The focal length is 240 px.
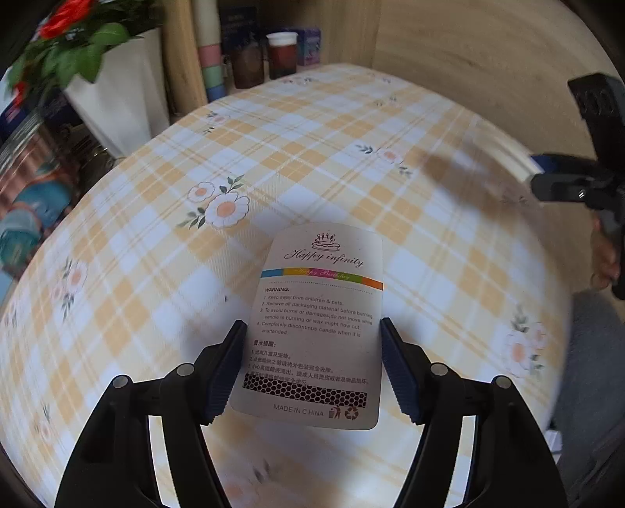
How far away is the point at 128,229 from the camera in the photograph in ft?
0.587

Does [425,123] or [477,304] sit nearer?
[477,304]

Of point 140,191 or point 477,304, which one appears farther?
point 140,191

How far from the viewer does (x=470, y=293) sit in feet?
0.512

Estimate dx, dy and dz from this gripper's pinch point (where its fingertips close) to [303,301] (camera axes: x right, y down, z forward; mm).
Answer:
(-3, -16, -22)

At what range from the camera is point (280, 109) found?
28.8 centimetres

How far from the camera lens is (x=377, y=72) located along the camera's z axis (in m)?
0.428

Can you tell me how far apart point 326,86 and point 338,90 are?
27mm

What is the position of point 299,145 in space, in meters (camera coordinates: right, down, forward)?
(-0.012, -0.122, 0.237)

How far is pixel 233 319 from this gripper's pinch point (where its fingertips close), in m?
0.051

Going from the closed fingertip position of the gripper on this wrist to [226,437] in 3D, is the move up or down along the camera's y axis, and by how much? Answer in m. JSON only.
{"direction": "down", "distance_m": 0.069}

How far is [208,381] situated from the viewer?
2.52 inches

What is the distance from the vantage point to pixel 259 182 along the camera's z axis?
0.206m

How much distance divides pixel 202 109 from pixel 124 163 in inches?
5.72

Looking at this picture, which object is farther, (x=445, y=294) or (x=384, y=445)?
(x=445, y=294)

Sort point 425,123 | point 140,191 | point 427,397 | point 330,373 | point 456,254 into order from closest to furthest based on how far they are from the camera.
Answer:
point 427,397
point 330,373
point 456,254
point 140,191
point 425,123

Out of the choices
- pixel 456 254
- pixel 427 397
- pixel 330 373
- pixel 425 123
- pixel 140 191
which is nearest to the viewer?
pixel 427 397

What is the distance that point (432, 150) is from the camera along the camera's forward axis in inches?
9.89

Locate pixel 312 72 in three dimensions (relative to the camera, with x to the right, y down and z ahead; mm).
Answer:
(4, -395, 396)

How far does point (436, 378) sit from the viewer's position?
0.223 ft

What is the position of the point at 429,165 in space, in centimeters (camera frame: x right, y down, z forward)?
(13.3, -10.7, 23.3)

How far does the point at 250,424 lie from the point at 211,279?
0.325ft

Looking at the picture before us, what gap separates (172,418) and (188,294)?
0.387 ft

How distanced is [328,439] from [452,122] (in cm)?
45.8

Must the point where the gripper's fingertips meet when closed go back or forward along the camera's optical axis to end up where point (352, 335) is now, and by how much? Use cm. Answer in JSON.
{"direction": "back", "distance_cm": 3.0}

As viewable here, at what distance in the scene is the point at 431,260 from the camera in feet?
0.558

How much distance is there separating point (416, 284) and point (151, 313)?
0.628ft
